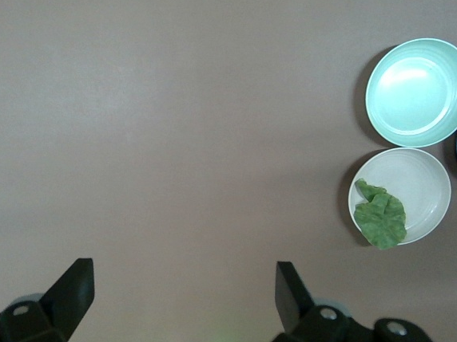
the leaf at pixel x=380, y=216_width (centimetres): 10.8
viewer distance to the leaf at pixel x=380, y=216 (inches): 24.0
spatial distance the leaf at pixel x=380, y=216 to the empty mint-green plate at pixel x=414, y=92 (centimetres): 24.6
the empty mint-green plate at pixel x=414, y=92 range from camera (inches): 22.9
